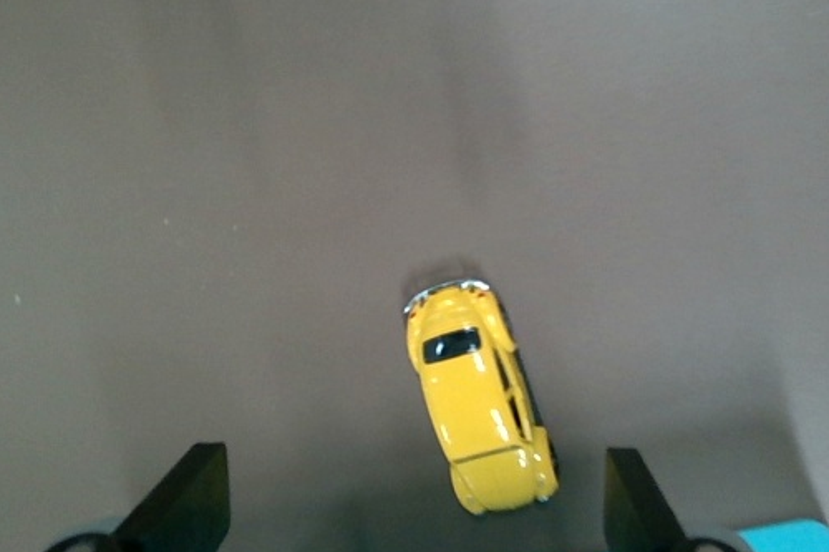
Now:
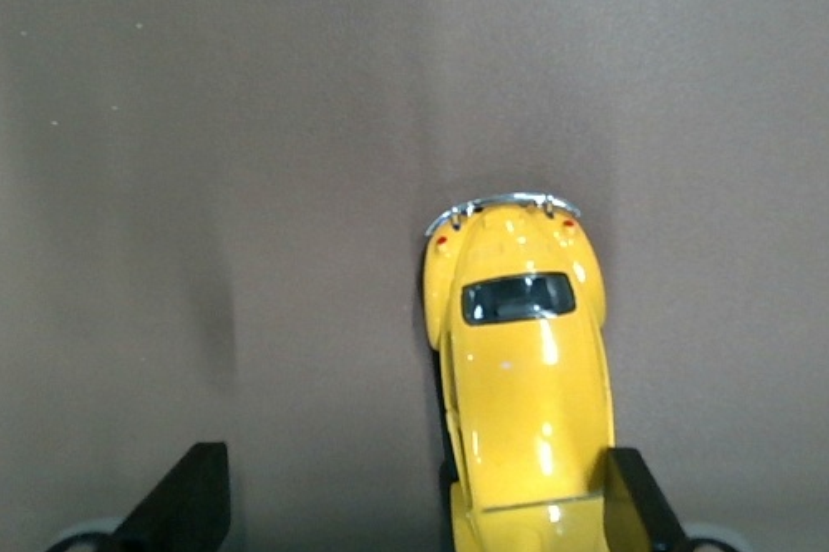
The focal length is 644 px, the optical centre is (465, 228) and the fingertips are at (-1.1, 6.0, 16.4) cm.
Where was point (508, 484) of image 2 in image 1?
[465, 446]
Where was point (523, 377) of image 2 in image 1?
[462, 387]
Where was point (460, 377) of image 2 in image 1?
[428, 393]
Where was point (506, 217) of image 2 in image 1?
[446, 297]
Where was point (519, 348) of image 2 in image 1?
[458, 372]
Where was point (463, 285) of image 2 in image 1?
[423, 342]
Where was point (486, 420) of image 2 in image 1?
[445, 411]
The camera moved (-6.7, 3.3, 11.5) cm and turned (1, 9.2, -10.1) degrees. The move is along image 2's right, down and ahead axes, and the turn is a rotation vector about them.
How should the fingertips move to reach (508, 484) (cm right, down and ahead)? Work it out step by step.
Same point in image 1: (465, 446)
Lens distortion: small
Without the rotation = (465, 446) rotated by (-1, -9.2, 10.1) degrees = (320, 450)
Parallax in x = 320 - 508 = -188 px
Pixels from centre = 320 - 465 = -145 px
Depth = (focal length * move right - pixels from centre * move ahead) / parallax = (644 * (-6.7) - (-145) * 11.5) / (-188) = (-4314.8 - (-1667.5)) / (-188) = -2647.3 / (-188) = 14.1 cm
Right of the camera = (x - centre x) * depth / focal length = (508 - 465) * 14.1 / 644 = 0.9 cm
Down from the camera = (y - centre y) * depth / focal length = (484 - 228) * 14.1 / 644 = 5.6 cm
From the fingertips = (right, down, depth) - fingertips = (0.9, 5.6, 14.1) - (-1.1, 6.0, 16.4) = (2.0, -0.4, -2.3) cm
Would closing now pinch that exact spot? maybe
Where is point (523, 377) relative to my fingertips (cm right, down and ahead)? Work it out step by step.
Same point in image 1: (462, 387)
Lens distortion: small
Without the rotation = (462, 387) rotated by (-1, -9.2, 10.1) degrees = (328, 390)
Parallax in x = 328 - 523 = -195 px
Pixels from centre = 328 - 465 = -137 px
Depth = (focal length * move right - pixels from centre * move ahead) / parallax = (644 * (-6.7) - (-137) * 11.5) / (-195) = (-4314.8 - (-1575.5)) / (-195) = -2739.3 / (-195) = 14.0 cm
Right of the camera = (x - centre x) * depth / focal length = (523 - 465) * 14.0 / 644 = 1.3 cm
Down from the camera = (y - centre y) * depth / focal length = (377 - 228) * 14.0 / 644 = 3.2 cm
From the fingertips = (right, down, depth) - fingertips = (1.3, 3.2, 14.0) - (-1.1, 6.0, 16.4) = (2.4, -2.8, -2.4) cm
Would closing now pinch that exact spot? no
